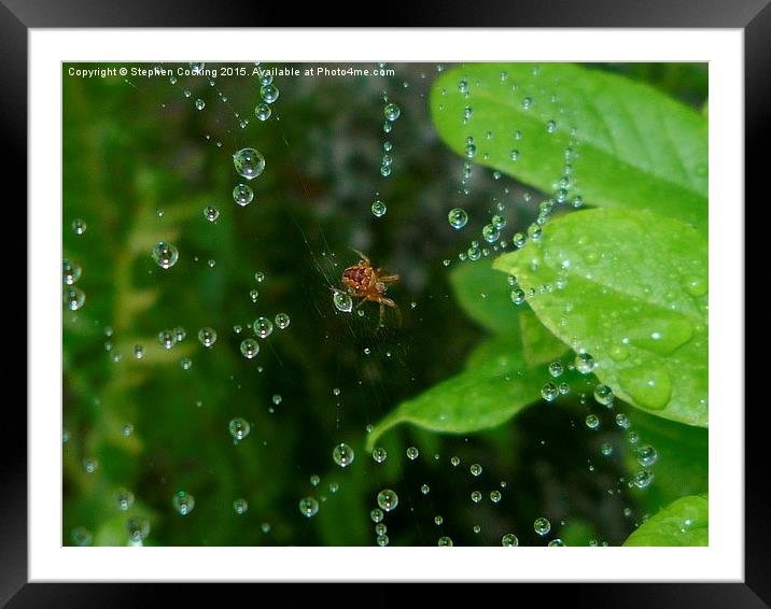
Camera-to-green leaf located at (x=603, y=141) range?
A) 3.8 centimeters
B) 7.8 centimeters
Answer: B) 7.8 centimeters
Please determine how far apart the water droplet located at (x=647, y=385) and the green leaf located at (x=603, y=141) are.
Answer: 2.3 centimeters
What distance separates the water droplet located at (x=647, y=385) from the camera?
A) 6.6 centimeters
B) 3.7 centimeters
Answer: A) 6.6 centimeters
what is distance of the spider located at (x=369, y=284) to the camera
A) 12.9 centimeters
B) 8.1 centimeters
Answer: B) 8.1 centimeters
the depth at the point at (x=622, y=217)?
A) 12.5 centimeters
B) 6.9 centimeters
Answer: B) 6.9 centimeters
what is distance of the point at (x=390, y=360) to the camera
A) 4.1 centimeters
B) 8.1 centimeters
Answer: B) 8.1 centimeters
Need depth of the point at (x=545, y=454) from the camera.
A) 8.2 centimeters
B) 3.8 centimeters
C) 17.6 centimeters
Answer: A) 8.2 centimeters
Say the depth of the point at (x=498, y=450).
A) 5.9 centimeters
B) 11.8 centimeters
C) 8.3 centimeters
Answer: C) 8.3 centimeters
